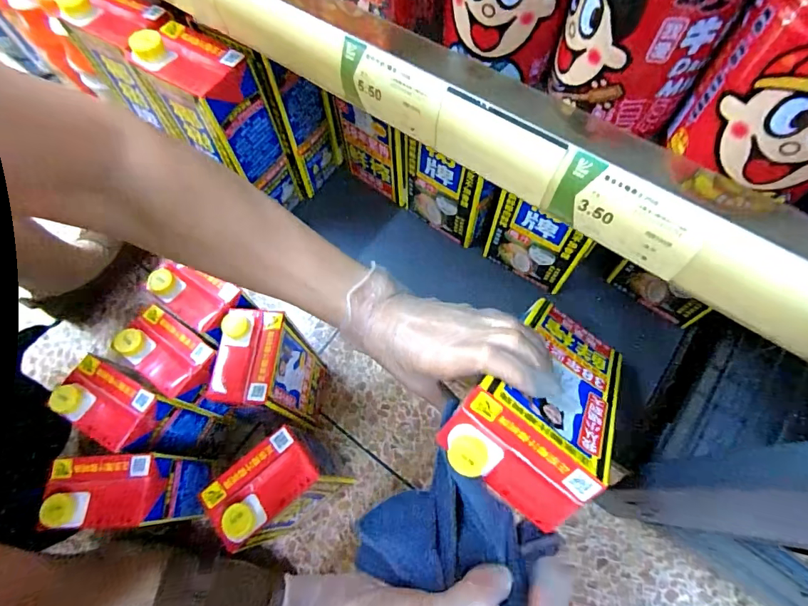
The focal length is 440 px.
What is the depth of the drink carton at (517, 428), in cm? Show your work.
Endpoints: (609, 345), (497, 496)
True span ≈ 14.4 cm
Span in the image = √((609 − 497)² + (496 − 345)²) = 188 px
Distance = focal length × true span / span in the image = 440 × 14.4 / 188 = 33.7 cm
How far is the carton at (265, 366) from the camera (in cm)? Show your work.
Endpoints: (217, 350), (325, 375)
True span ≈ 12.9 cm
Span in the image = √((325 − 217)² + (375 − 350)²) = 111 px
Distance = focal length × true span / span in the image = 440 × 12.9 / 111 = 51.1 cm
